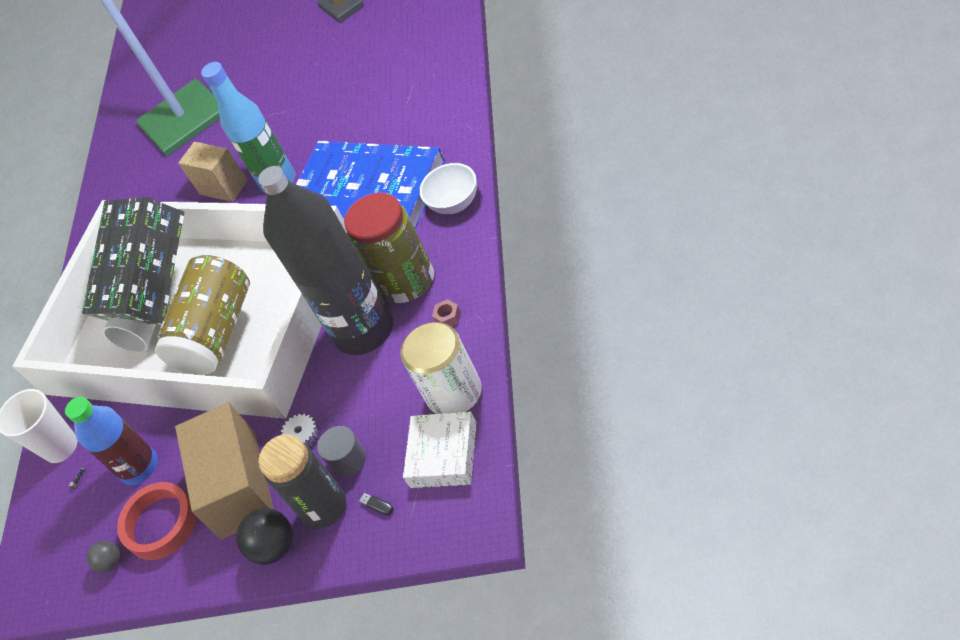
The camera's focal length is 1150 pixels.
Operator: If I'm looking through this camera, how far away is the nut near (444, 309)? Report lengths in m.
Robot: 1.53
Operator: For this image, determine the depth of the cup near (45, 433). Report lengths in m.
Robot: 1.51
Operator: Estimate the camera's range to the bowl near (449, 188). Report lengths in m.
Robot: 1.66
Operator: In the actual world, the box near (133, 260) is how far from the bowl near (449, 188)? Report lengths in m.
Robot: 0.45
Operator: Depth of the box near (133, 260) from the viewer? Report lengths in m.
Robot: 1.57
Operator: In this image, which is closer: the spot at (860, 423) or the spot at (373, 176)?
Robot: spot at (373, 176)
